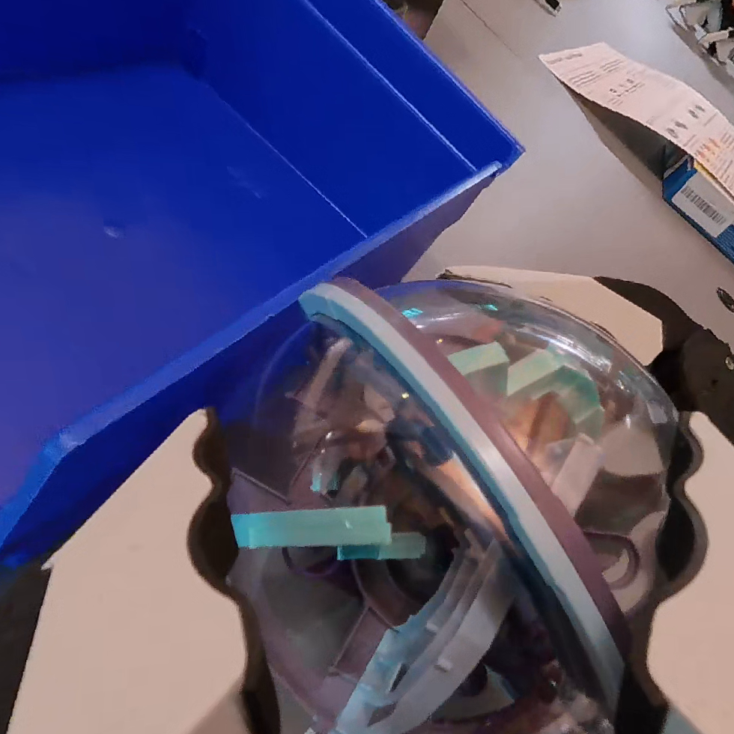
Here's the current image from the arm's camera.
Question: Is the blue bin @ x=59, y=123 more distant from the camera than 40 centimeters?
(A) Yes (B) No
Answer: (B) No

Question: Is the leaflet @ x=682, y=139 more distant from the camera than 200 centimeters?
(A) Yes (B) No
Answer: (B) No

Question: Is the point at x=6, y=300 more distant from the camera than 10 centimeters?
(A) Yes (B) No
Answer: (A) Yes

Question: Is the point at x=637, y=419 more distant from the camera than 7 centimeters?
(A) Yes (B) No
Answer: (A) Yes

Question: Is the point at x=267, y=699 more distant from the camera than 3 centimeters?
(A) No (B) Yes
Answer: (B) Yes

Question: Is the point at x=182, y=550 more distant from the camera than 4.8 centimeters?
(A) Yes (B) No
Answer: (A) Yes

